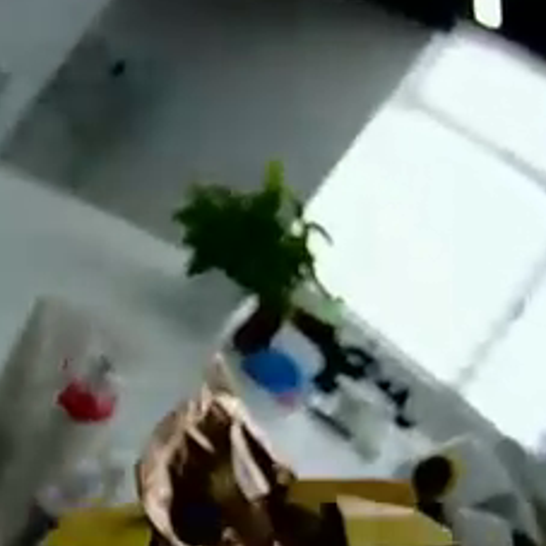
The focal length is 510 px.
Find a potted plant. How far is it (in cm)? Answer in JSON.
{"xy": [248, 236], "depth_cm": 109.4}
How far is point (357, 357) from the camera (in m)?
1.58
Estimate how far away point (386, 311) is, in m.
2.33
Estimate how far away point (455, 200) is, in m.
2.26
